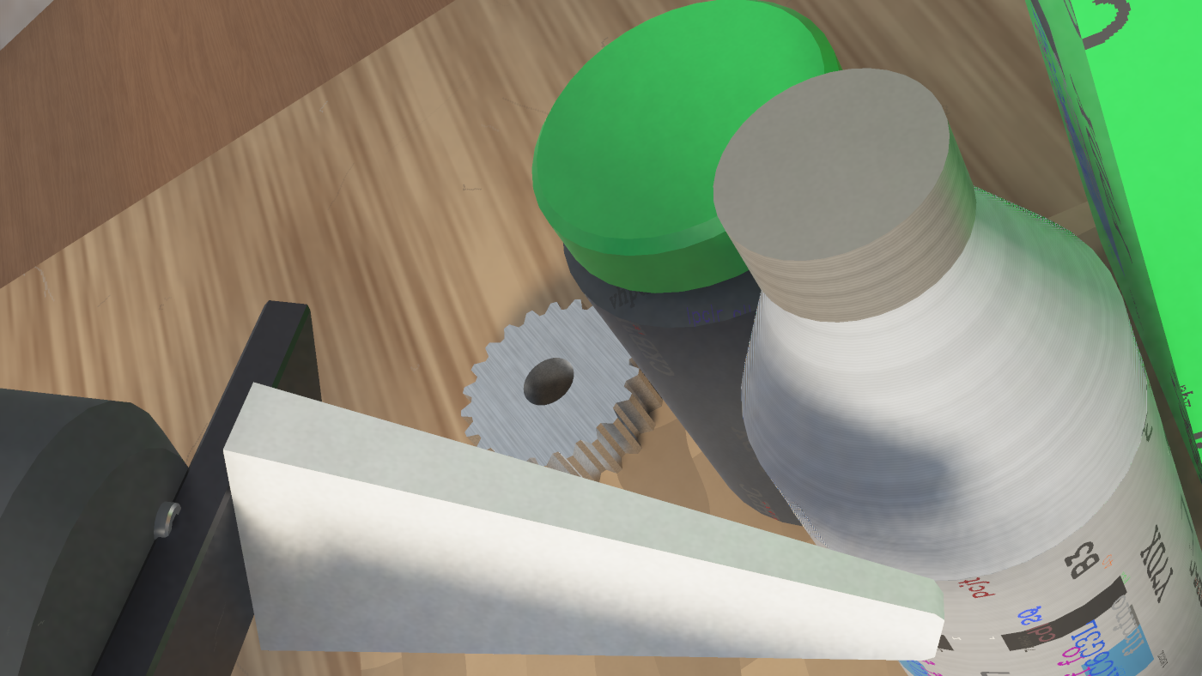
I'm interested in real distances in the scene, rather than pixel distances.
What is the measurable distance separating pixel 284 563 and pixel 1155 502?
12.7 cm

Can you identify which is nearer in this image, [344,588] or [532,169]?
[344,588]

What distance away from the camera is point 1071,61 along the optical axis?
0.751 feet

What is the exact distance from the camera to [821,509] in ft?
0.700

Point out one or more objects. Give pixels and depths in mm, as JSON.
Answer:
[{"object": "bottle", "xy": [955, 389], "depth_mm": 196}]

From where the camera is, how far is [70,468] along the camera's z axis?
14.9cm

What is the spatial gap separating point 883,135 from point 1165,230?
0.062 meters

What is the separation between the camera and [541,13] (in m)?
0.478

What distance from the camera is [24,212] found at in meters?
2.197

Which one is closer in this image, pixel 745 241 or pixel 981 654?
pixel 745 241

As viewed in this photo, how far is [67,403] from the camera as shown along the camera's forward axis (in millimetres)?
158

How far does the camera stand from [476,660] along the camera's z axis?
0.351 m

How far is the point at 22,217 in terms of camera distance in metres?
2.191

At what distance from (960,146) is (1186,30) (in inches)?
7.09

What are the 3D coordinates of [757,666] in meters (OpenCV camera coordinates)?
(0.032, 0.068, 0.320)

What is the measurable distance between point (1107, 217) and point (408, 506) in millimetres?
166

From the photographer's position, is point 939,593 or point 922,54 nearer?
point 939,593

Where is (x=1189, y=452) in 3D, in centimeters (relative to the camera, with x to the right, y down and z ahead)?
(11.4, 2.2, 30.1)
